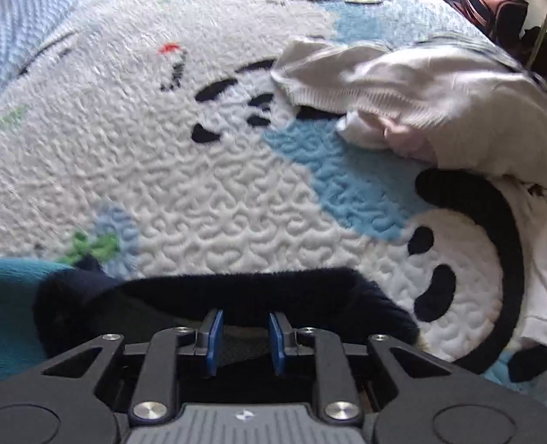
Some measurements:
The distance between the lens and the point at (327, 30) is 14.5 inches.
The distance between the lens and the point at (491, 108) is 7.8 inches.
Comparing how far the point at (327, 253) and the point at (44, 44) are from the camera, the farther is the point at (44, 44).
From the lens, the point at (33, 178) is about 10.7 inches away.
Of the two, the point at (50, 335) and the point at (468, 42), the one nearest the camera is the point at (50, 335).
